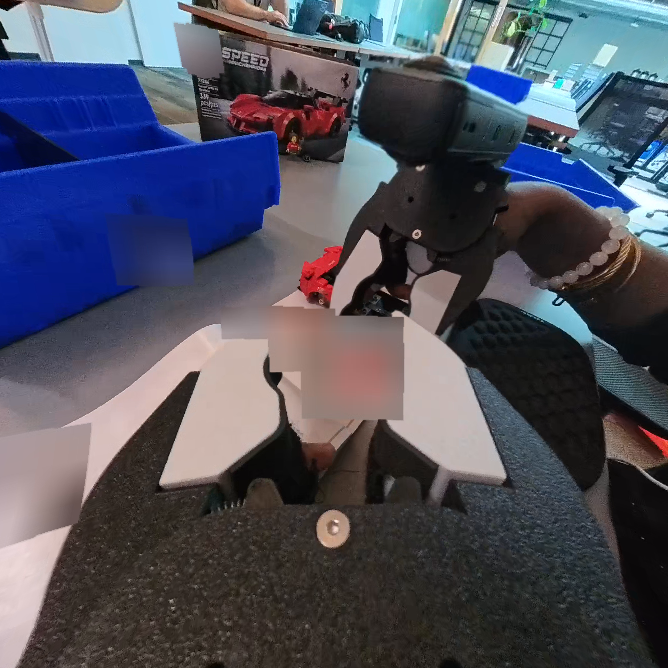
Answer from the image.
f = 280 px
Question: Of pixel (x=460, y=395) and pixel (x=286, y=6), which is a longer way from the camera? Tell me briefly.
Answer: Pixel (x=286, y=6) is deeper.

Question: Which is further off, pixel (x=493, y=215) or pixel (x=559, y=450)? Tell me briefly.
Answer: Pixel (x=559, y=450) sits farther back.

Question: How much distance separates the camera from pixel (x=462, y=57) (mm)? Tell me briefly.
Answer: About 4936 mm.

